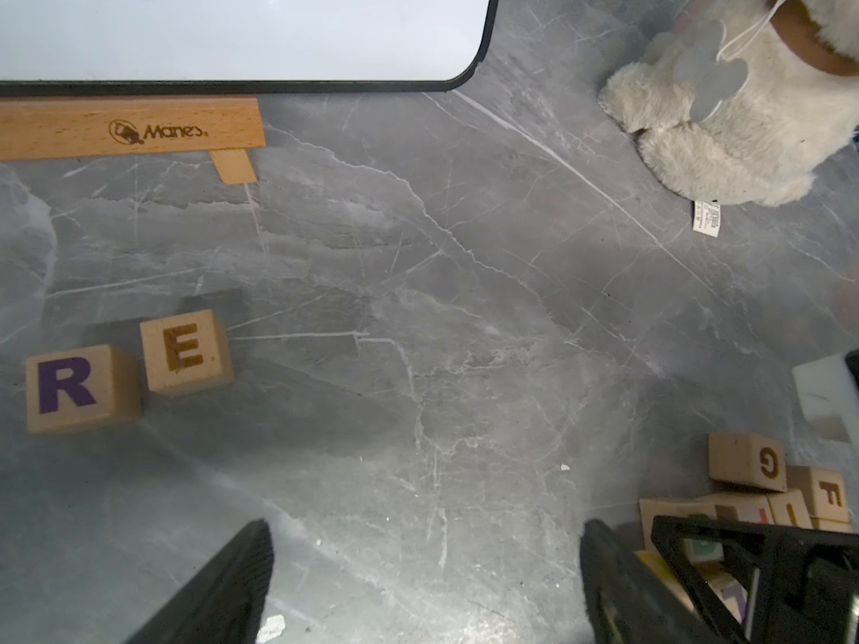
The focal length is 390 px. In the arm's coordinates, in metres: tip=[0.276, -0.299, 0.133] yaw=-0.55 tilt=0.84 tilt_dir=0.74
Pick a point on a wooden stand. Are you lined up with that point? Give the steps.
Wooden stand: at (0, 119)
Where the gripper would land, going straight down: (364, 497)
Gap right in the picture ~ -0.155 m
Gap up in the picture ~ 0.134 m
Picture right, in the arm's axes = (cos(yaw), sin(yaw)) = (cos(-0.55), sin(-0.55)) = (0.853, -0.523)
Picture up, in the arm's axes = (-sin(yaw), cos(yaw)) = (0.523, 0.853)
Move = gap right * picture right + gap up * picture up = -0.155 * (0.853, -0.523) + 0.134 * (0.523, 0.853) = (-0.062, 0.195) m
Goal = tip + move = (0.276, -0.299) + (-0.062, 0.195) = (0.214, -0.104) m
Length of the move = sqrt((-0.062)**2 + 0.195**2) = 0.205 m
Lined up (within 0.02 m)? 0.205 >= 0.02, so no
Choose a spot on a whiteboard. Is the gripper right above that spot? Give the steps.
Whiteboard: at (345, 30)
Where the gripper would land, going straight down: (364, 497)
Gap right in the picture ~ -0.031 m
Gap up in the picture ~ 0.202 m
Picture right, in the arm's axes = (cos(yaw), sin(yaw)) = (cos(-0.55), sin(-0.55)) = (0.853, -0.523)
Picture up, in the arm's axes = (-sin(yaw), cos(yaw)) = (0.523, 0.853)
Move = gap right * picture right + gap up * picture up = -0.031 * (0.853, -0.523) + 0.202 * (0.523, 0.853) = (0.079, 0.189) m
Goal = tip + move = (0.276, -0.299) + (0.079, 0.189) = (0.355, -0.110) m
Length of the move = sqrt(0.079**2 + 0.189**2) = 0.205 m
Lined up (within 0.02 m)? 0.205 >= 0.02, so no
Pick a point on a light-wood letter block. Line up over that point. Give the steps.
Light-wood letter block: at (80, 384)
Where the gripper would land, going straight down: (364, 497)
Gap right in the picture ~ -0.122 m
Gap up in the picture ~ 0.045 m
Picture right, in the arm's axes = (cos(yaw), sin(yaw)) = (cos(-0.55), sin(-0.55)) = (0.853, -0.523)
Picture up, in the arm's axes = (-sin(yaw), cos(yaw)) = (0.523, 0.853)
Move = gap right * picture right + gap up * picture up = -0.122 * (0.853, -0.523) + 0.045 * (0.523, 0.853) = (-0.081, 0.102) m
Goal = tip + move = (0.276, -0.299) + (-0.081, 0.102) = (0.195, -0.197) m
Length of the move = sqrt((-0.081)**2 + 0.102**2) = 0.130 m
Lined up before the move (within 0.02 m)? 0.130 >= 0.02, so no
